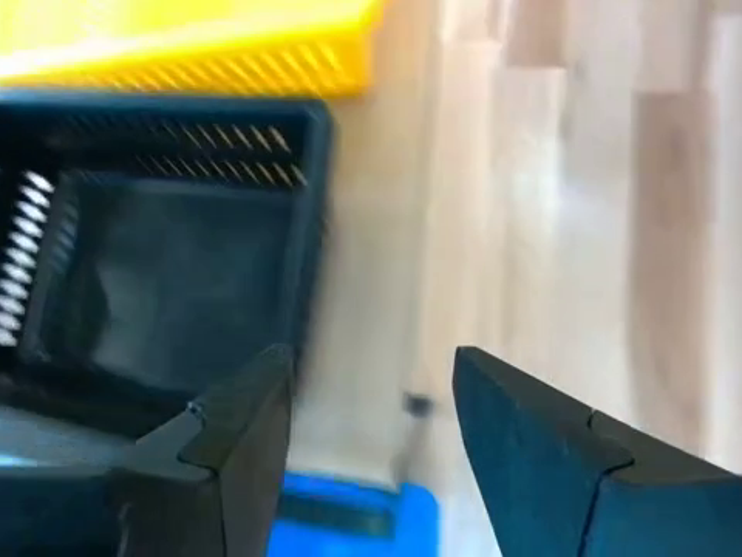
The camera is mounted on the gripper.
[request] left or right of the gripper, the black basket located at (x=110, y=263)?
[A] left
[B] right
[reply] [A]
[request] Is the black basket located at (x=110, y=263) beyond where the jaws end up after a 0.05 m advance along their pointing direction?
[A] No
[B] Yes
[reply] [B]
